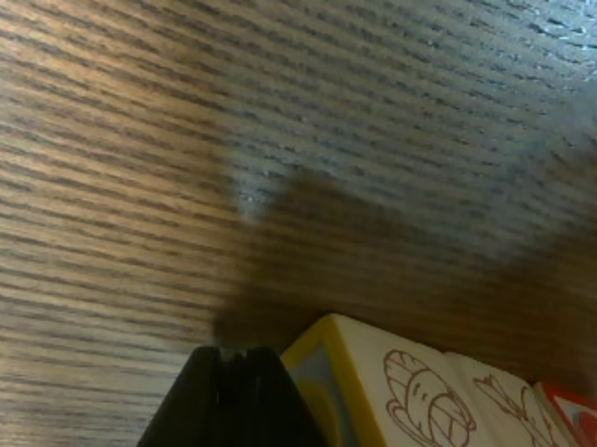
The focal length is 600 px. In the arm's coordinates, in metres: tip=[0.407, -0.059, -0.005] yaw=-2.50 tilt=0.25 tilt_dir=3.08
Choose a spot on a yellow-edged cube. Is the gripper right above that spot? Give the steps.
Yellow-edged cube: at (390, 412)
Where the gripper would land: (226, 333)
Gap right in the image ~ 0.021 m
Gap up in the image ~ 0.002 m
Image right, in the arm's axes = (cos(yaw), sin(yaw)) = (cos(-2.50), sin(-2.50)) = (-0.801, -0.598)
Image up, in the arm's axes = (-sin(yaw), cos(yaw)) = (0.598, -0.801)
Move = gap right * image right + gap up * image up = 0.021 * (-0.801, -0.598) + 0.002 * (0.598, -0.801) = (-0.016, -0.014) m
New position = tip + move = (0.407, -0.059) + (-0.016, -0.014) = (0.391, -0.073) m
Distance to move = sqrt((-0.016)**2 + (-0.014)**2) = 0.021 m
Lined up (within 0.02 m)? 0.021 >= 0.02, so no
